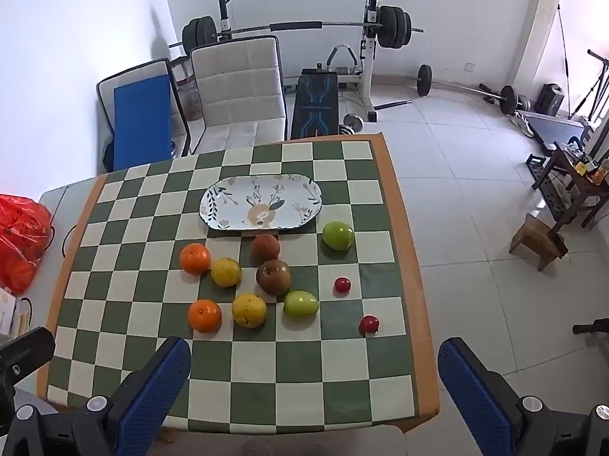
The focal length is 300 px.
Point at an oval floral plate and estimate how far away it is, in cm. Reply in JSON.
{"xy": [268, 201], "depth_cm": 65.3}
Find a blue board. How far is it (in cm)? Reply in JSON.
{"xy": [144, 128], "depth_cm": 107.1}
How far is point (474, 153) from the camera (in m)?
1.785
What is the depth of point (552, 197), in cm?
155.9
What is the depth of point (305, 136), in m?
1.665
